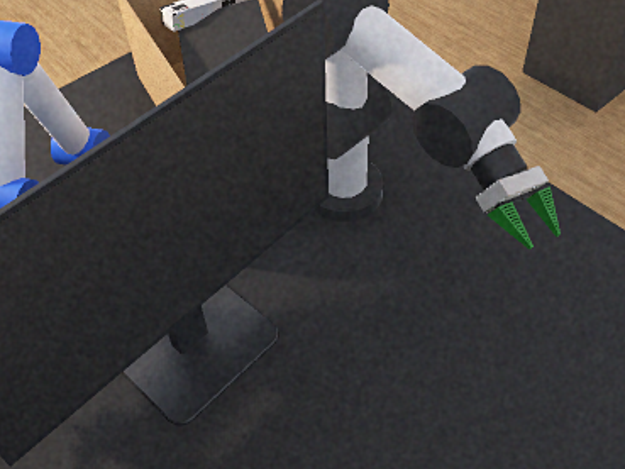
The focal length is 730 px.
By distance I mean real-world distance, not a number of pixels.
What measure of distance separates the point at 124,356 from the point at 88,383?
0.059 m

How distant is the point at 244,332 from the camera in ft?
3.848

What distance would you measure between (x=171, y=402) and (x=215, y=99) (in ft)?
1.585

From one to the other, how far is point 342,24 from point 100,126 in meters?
0.697

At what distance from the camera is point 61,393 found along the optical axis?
0.949 metres

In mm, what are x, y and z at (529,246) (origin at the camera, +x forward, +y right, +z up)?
(1015, 295, -16)

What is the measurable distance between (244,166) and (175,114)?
180 millimetres

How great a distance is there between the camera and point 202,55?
1.363 m

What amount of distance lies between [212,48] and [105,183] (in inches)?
25.27

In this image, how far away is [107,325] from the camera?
94.6cm

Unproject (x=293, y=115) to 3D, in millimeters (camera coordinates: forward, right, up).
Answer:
(1014, -27, 165)

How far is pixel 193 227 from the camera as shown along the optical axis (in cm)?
97.5

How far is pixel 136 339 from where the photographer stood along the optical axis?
1012 mm

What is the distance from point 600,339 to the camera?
1.159 meters

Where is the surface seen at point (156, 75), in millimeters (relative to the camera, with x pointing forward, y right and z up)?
(1391, -302, 308)

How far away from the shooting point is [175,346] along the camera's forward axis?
45.18 inches

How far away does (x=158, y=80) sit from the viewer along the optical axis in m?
1.396
